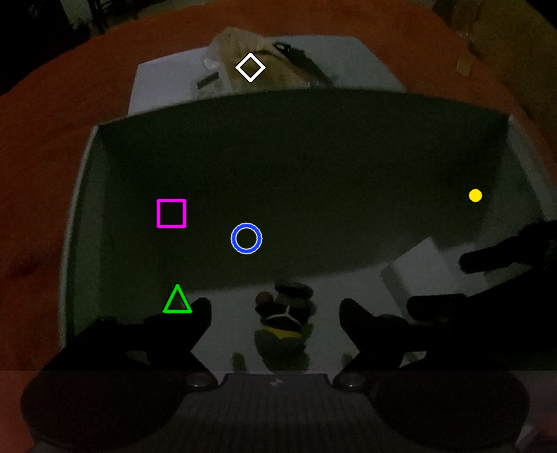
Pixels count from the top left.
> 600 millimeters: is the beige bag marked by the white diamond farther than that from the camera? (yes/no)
No
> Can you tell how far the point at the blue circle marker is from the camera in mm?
229 millimeters
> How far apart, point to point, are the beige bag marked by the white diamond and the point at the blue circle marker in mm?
191 millimeters
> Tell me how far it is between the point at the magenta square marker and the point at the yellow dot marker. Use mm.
335 millimeters
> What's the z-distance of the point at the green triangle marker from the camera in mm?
208 millimeters
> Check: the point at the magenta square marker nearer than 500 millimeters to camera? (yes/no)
Yes
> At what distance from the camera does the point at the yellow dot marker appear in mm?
237 millimeters
